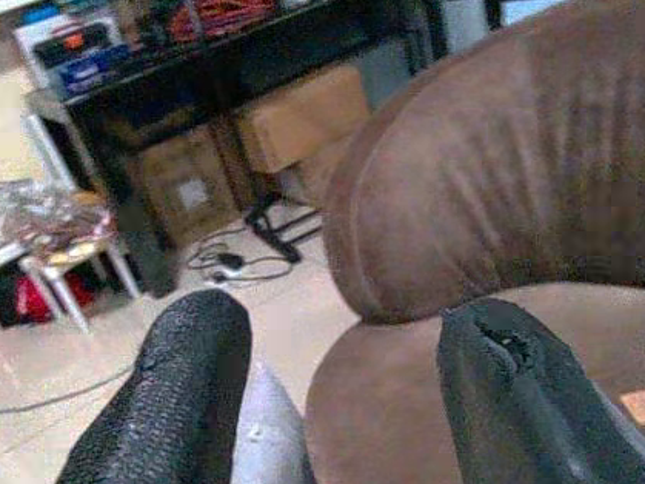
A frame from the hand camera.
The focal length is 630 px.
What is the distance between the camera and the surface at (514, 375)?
The camera is 7.5 cm from the surface at (514, 375).
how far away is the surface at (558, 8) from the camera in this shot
Somewhere near 92.4 cm.
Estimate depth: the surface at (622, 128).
Its depth is about 83.5 cm.
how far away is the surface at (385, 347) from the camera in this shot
That's 88.9 cm.
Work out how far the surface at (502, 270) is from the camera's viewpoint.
95.0 cm.
